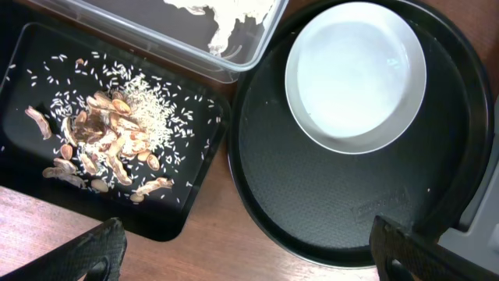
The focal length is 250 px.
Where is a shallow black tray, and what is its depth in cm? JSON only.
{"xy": [153, 218], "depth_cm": 32.3}
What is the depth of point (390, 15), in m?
0.324
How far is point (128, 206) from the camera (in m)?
0.319
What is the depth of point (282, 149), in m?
0.338
